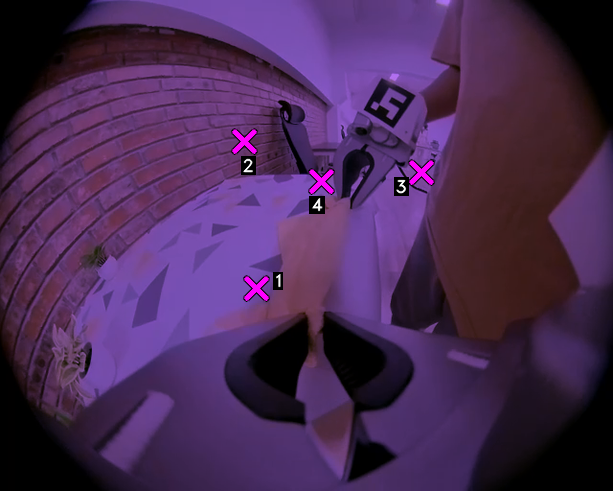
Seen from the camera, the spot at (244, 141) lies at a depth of 0.628 meters.
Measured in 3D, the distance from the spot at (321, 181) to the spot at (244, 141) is 0.550 meters.
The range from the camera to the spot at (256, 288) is 0.163 meters.
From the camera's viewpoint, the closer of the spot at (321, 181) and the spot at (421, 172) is the spot at (321, 181).
